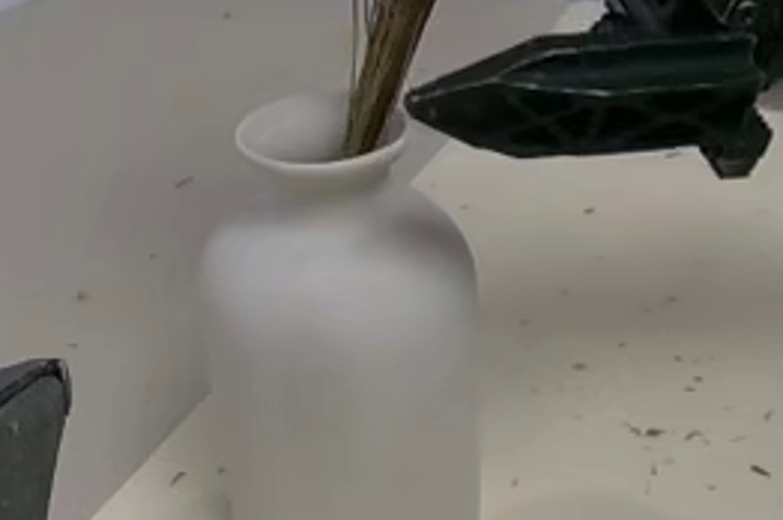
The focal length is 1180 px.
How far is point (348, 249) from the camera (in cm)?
29.2
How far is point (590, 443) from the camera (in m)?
0.404
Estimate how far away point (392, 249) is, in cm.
29.6
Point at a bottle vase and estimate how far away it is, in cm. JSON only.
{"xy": [342, 351], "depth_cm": 29.6}
